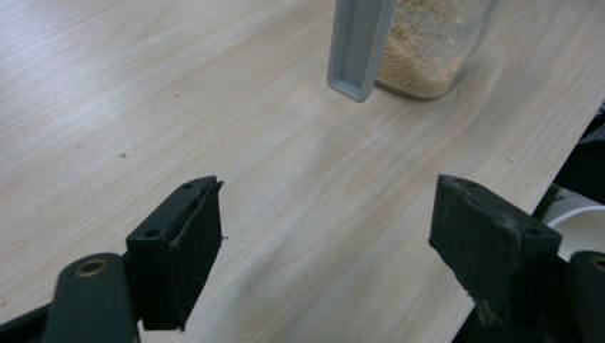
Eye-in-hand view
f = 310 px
### The point at (394, 199) and the point at (558, 276): distance?
1. 171 mm
2. 37 mm
3. 79 mm
4. 17 mm
3

### How much distance lies between the point at (191, 136) and the point at (80, 249), point to point?
1. 69 mm
2. 35 mm
1

### If I'm looking through this camera, how far away is the point at (191, 136)?
1. 159 mm
2. 310 mm
1

### How much distance lies between the point at (367, 17) and the point at (391, 237), point to point?
1. 88 mm
2. 177 mm
3. 44 mm
1

### Would you say the point at (558, 276) or the point at (367, 17) is farther from the camera?
1. the point at (367, 17)
2. the point at (558, 276)
1

### Tell me whether the point at (74, 280) is closer to the camera than the point at (391, 237).
1. No
2. Yes
2

### For this image, determine the depth of the point at (394, 199).
1. 142 mm
2. 73 mm
1

### camera to the point at (80, 249) distance pls
1. 26 mm
2. 44 mm
3. 128 mm
4. 75 mm
3

